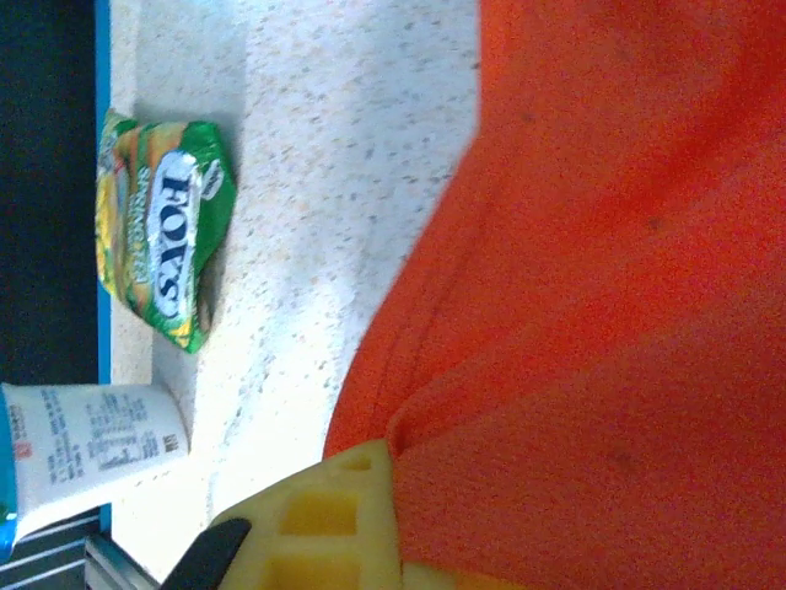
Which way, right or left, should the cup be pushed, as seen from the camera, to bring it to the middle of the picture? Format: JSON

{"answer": "right"}

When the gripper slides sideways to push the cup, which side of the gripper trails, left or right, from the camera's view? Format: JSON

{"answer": "right"}

